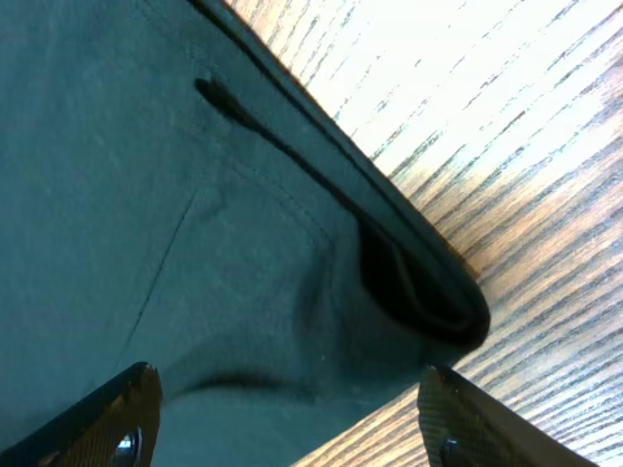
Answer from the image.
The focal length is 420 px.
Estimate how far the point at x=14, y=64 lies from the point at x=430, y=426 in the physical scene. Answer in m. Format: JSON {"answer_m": 0.25}
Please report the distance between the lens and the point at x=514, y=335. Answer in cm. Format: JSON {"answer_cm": 13}
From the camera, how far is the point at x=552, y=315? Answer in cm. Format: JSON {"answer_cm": 12}
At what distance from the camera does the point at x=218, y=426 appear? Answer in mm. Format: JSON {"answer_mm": 209}
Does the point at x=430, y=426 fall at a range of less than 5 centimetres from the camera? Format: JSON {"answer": false}
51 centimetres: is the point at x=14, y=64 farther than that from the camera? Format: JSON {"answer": false}
